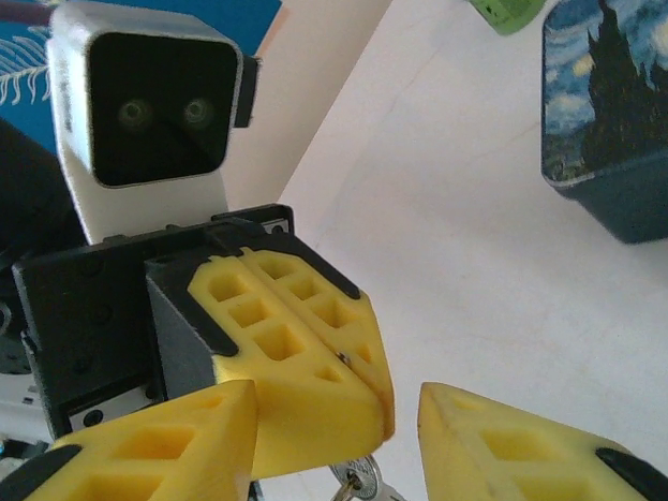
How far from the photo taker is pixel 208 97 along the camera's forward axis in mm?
122

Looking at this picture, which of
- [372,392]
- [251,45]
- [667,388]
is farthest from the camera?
[251,45]

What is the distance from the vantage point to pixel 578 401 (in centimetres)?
22.0

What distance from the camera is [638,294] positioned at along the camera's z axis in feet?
0.716

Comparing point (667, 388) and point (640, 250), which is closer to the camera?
point (667, 388)

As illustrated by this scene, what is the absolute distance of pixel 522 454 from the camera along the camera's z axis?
0.239ft

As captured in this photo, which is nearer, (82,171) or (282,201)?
(82,171)

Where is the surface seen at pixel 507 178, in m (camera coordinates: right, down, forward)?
(0.132, -0.055, 0.320)

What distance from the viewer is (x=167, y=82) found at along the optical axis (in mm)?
113

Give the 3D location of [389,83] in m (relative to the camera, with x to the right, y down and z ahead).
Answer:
(0.072, -0.215, 0.539)

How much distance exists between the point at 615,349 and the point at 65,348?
24.4cm

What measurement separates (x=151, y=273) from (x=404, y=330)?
0.261 m

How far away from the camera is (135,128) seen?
11.4cm

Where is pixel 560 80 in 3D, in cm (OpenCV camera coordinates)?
(11.8, -8.8, 21.8)

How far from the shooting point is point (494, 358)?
0.268 metres

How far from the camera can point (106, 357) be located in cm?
12.8

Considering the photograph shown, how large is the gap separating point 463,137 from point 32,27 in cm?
57.3

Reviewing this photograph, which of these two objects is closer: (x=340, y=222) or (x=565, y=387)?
(x=565, y=387)

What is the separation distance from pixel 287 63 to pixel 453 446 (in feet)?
2.286

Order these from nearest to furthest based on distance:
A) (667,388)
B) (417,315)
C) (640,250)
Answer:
(667,388) < (640,250) < (417,315)

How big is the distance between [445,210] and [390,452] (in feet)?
0.647

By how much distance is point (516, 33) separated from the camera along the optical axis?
379 mm

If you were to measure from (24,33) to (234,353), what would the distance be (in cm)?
66.9
